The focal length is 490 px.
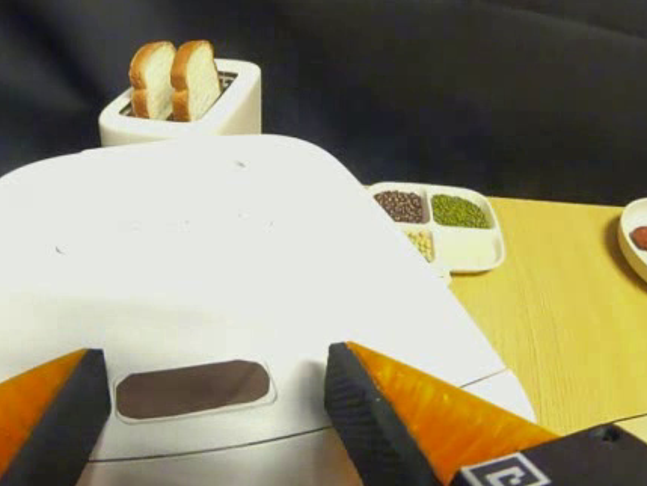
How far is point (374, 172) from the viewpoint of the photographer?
0.669 m

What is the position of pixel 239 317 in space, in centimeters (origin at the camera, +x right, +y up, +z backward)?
(-3.4, -3.6, -19.7)

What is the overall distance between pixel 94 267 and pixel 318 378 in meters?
0.117

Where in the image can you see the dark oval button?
(195, 388)

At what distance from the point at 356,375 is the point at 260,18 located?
0.530 meters

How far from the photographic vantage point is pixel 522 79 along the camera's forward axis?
22.17 inches

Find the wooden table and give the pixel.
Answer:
(594, 344)

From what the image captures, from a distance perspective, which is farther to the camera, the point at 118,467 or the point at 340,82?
the point at 340,82

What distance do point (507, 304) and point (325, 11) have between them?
1.404 ft

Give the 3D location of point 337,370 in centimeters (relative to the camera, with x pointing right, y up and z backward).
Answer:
(0.6, -4.9, -15.8)

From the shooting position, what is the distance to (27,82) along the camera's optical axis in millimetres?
567

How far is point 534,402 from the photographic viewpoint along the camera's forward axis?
36.7cm

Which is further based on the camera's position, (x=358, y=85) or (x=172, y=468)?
(x=358, y=85)

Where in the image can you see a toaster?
(229, 115)

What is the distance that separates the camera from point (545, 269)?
1.655 feet

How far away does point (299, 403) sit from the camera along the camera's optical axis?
16.8 centimetres

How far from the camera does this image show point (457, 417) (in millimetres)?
119

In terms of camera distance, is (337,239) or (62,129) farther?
(62,129)

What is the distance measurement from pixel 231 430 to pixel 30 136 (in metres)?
0.679

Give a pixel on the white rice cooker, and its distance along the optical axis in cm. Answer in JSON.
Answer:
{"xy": [189, 267], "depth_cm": 21.6}

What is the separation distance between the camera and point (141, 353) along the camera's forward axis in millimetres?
175
